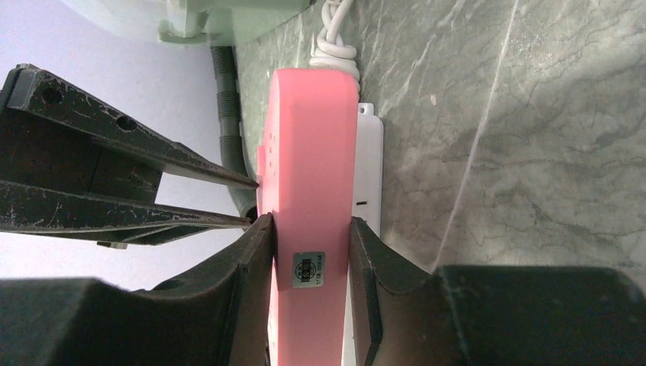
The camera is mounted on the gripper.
When the spot at pixel <75, 71> and the spot at pixel <114, 338> are compared by distance to the camera, the closer is the spot at pixel <114, 338>.
The spot at pixel <424, 134> and the spot at pixel <75, 71> sit about 77 centimetres from each other.
In camera coordinates, the spot at pixel <424, 134> has a depth of 18 centimetres.
In the depth comparison of the spot at pixel <281, 186> and the spot at pixel <214, 178>, the closer one is the spot at pixel <281, 186>.
As far as I can tell, the spot at pixel <14, 252> is 64 centimetres from the camera.
The spot at pixel <157, 85> has a depth from the camera of 72 centimetres.
